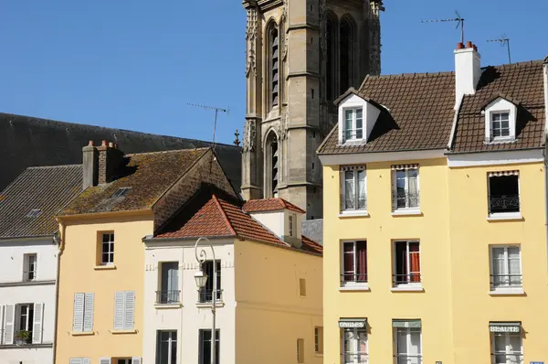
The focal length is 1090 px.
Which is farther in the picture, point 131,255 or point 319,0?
point 319,0

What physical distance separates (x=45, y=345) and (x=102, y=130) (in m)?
31.5

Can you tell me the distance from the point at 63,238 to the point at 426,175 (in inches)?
603

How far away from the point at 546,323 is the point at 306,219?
40.3 meters

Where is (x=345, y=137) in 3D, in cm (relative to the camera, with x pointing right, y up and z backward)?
(231, 143, -3503)

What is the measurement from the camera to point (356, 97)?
115ft

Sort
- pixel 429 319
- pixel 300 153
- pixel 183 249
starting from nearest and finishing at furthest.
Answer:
1. pixel 429 319
2. pixel 183 249
3. pixel 300 153

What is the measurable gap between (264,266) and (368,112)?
308 inches

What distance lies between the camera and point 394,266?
110 feet

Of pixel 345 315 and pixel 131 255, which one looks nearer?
pixel 345 315

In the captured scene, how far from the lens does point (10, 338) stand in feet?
139

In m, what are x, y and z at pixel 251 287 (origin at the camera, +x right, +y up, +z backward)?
(-0.79, -3.74, -38.59)

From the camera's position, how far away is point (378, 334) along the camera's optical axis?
109ft

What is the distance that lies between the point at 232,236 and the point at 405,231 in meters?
6.93

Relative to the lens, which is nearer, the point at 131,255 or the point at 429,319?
the point at 429,319

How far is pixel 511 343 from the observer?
31.5 m

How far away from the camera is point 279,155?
78312mm

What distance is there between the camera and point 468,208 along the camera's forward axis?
107 feet

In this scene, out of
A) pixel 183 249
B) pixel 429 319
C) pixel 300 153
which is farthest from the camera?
pixel 300 153

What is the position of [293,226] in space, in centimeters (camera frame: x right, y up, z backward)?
(76, -172, -4228)

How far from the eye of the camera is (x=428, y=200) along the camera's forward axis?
33469mm

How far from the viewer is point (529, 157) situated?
32156mm

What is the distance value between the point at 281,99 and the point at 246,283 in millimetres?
42260
